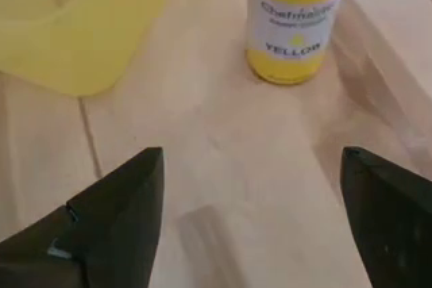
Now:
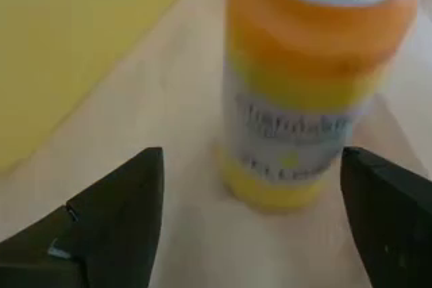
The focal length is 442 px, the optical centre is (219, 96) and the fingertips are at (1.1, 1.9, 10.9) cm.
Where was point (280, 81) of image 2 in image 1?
out of view
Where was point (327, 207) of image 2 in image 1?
[326, 74]
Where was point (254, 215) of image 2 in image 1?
[277, 89]
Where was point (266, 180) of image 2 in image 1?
[284, 59]
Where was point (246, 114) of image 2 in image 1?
[268, 12]
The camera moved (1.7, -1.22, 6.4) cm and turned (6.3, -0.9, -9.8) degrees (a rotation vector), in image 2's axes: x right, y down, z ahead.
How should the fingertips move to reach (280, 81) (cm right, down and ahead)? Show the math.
Same point in image 1: out of view, so can't triangulate
Estimated depth ~ 7.9 cm
Right of the camera = (x - centre x) * depth / focal length = (280 - 219) * 7.9 / 442 = 1.1 cm
Down from the camera = (y - centre y) * depth / focal length = (81 - 96) * 7.9 / 442 = -0.3 cm
From the fingertips = (right, down, depth) - fingertips = (1.1, -0.3, 7.9) - (1.1, 1.9, 10.9) = (0.0, -2.2, -3.0) cm
Is that point where the fingertips would close? no
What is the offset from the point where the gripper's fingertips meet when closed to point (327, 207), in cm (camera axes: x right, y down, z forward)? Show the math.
Same point in image 1: (326, 74)
Lens distortion: small
Without the rotation = (326, 74) rotated by (-6.3, 0.9, 9.8) degrees = (332, 142)
Disparity in y = 142 - 207 = -65 px
Pixels from centre = 142 - 96 = 46 px
Depth = (focal length * move down - pixels from centre * move ahead) / disparity = (442 * (-1.22) - 46 * 6.4) / (-65) = (-539.24 - 294.4) / (-65) = -833.64 / (-65) = 12.8 cm
Right of the camera = (x - centre x) * depth / focal length = (327 - 219) * 12.8 / 442 = 3.1 cm
Down from the camera = (y - centre y) * depth / focal length = (207 - 96) * 12.8 / 442 = 3.2 cm
From the fingertips = (right, down, depth) - fingertips = (3.1, 3.2, 12.8) - (1.1, 1.9, 10.9) = (2.0, 1.3, 1.9) cm
Is that point where the fingertips would close? no
